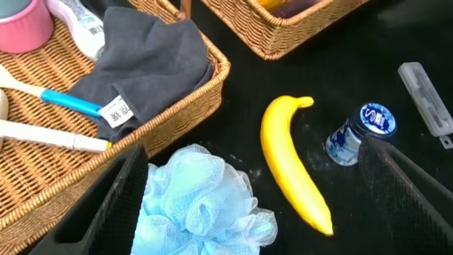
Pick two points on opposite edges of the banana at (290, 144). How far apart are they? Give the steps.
Physical size: about 15.5 cm
Endpoints: (283, 96), (302, 218)
Size in pixels = sqrt((302 - 283)^2 + (218 - 96)^2) = 123 px
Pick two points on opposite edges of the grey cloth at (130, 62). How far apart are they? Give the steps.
Physical size: about 16.0 cm
Endpoints: (79, 97), (192, 22)
Size in pixels = sqrt((192 - 79)^2 + (97 - 22)^2) = 136 px
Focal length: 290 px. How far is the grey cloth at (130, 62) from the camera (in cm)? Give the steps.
Depth = focal length * physical size / size in pixels = 290 * 16.0 / 136 = 34.1 cm
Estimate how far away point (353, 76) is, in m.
0.441
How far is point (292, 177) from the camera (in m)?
0.327
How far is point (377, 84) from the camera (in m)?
0.442
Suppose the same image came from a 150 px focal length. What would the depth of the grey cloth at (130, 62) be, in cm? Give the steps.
Depth = focal length * physical size / size in pixels = 150 * 16.0 / 136 = 17.6 cm
